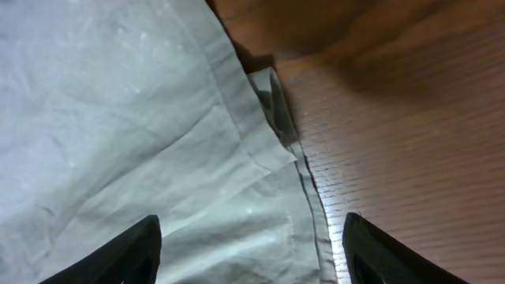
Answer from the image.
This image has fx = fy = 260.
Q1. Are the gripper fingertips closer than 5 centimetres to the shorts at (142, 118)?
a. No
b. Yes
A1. a

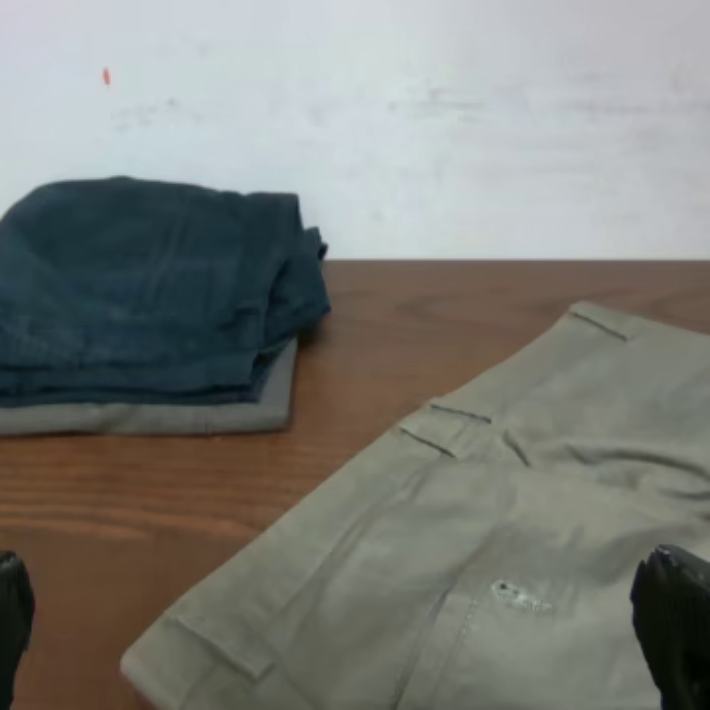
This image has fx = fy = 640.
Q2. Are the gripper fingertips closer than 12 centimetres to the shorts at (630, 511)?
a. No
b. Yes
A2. a

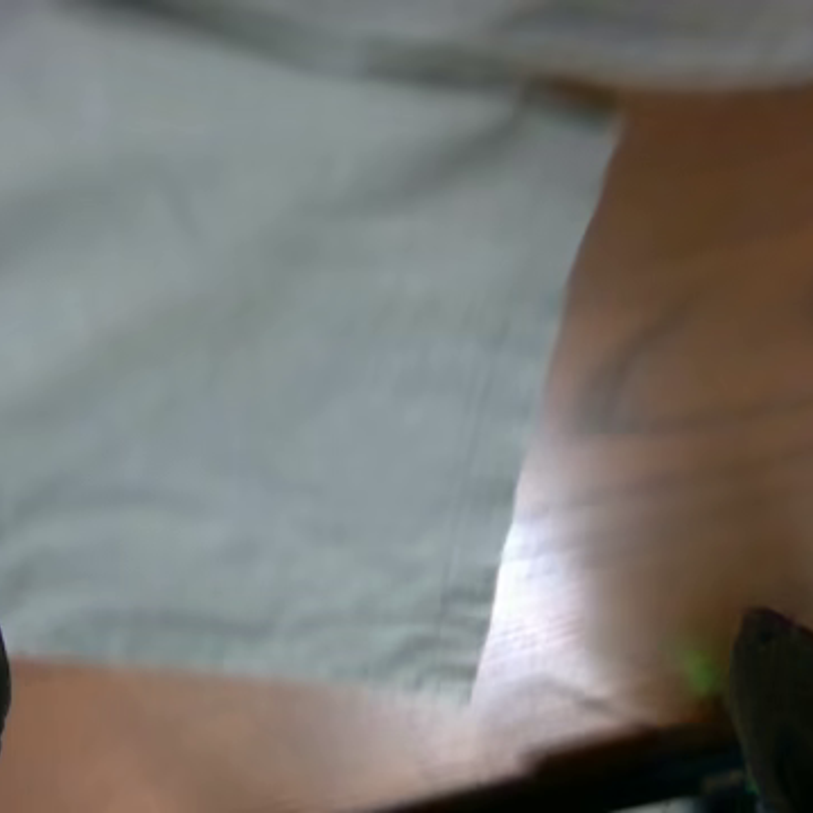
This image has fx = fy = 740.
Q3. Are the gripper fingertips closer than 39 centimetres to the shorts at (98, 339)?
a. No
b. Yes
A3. b

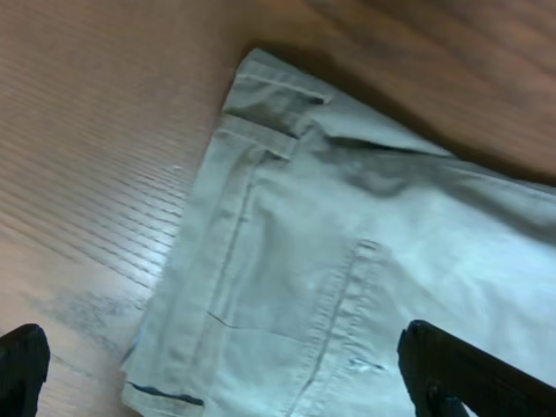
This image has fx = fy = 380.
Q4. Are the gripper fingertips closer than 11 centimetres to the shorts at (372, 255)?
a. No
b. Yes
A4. a

